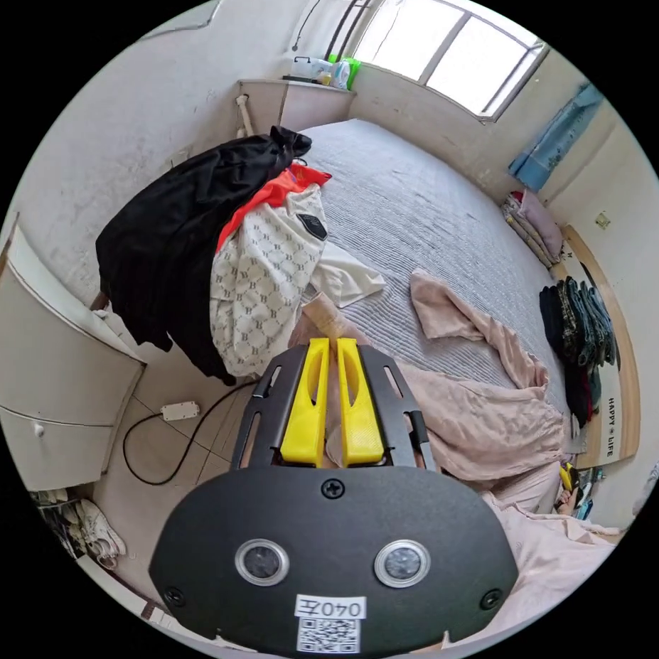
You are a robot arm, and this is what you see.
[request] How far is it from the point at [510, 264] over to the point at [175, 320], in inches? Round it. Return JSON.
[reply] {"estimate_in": 54}
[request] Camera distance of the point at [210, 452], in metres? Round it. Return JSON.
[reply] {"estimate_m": 0.62}
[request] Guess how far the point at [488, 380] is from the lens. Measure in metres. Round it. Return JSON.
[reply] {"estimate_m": 0.39}
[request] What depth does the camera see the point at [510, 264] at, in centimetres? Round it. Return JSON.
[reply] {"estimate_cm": 76}
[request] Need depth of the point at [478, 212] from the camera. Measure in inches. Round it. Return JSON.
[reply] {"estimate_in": 36}
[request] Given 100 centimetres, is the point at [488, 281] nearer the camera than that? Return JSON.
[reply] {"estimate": true}
